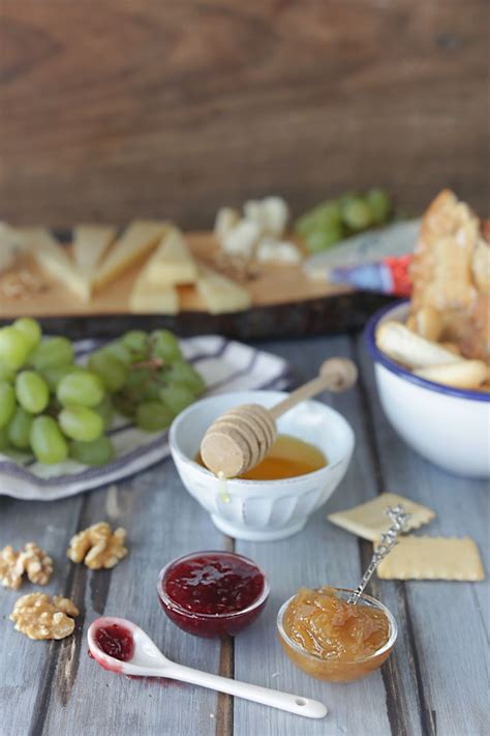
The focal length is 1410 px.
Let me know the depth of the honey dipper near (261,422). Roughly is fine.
87 cm
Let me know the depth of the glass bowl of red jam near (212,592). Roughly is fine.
82 cm
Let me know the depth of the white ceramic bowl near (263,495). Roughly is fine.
87 cm
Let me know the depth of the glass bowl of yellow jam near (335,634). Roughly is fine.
77 cm
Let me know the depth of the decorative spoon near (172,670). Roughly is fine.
78 cm
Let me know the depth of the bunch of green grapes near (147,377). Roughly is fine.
104 cm
